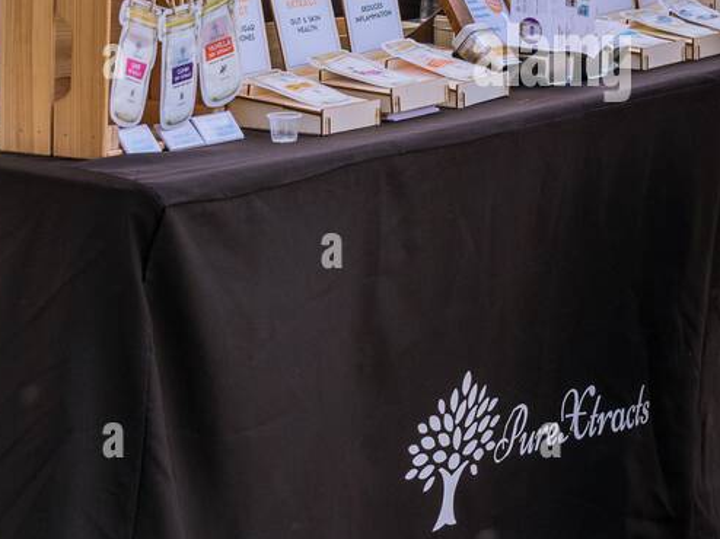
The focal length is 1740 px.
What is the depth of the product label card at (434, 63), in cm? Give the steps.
Edges: (384, 43), (483, 78)
True size ≈ 17.3 cm
Apparent size = √((483 − 384)² + (78 − 43)²) = 105 px
Distance from the camera = focal length × true size ÷ apparent size = 1740 × 17.3 ÷ 105 = 286.7 cm
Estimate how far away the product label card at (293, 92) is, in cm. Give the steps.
Edges: (246, 78), (356, 101)
True size ≈ 16.6 cm
Apparent size = √((356 − 246)² + (101 − 78)²) = 112 px
Distance from the camera = focal length × true size ÷ apparent size = 1740 × 16.6 ÷ 112 = 257.9 cm
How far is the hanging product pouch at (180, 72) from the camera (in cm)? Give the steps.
Edges: (179, 5), (177, 125)
True size ≈ 16.8 cm
Apparent size = √((179 − 177)² + (125 − 5)²) = 120 px
Distance from the camera = focal length × true size ÷ apparent size = 1740 × 16.8 ÷ 120 = 243.6 cm
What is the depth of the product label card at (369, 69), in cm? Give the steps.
Edges: (319, 63), (421, 80)
True size ≈ 16.1 cm
Apparent size = √((421 − 319)² + (80 − 63)²) = 103 px
Distance from the camera = focal length × true size ÷ apparent size = 1740 × 16.1 ÷ 103 = 272.0 cm
